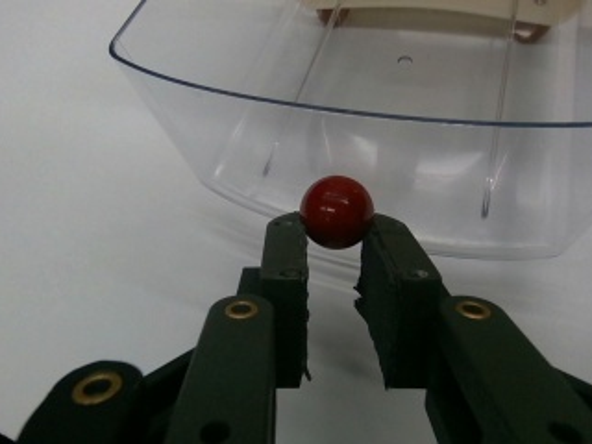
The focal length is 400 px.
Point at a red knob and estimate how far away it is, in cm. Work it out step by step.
Location: (337, 211)
Opposite edges: (300, 212), (372, 212)
Size in the image = 372 − 300 = 72 px
Actual size ≈ 1.8 cm
Depth = focal length × actual size / size in the image = 400 × 1.8 / 72 = 10.0 cm
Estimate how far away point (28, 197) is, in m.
0.184
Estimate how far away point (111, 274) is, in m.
0.155
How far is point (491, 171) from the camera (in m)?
0.151
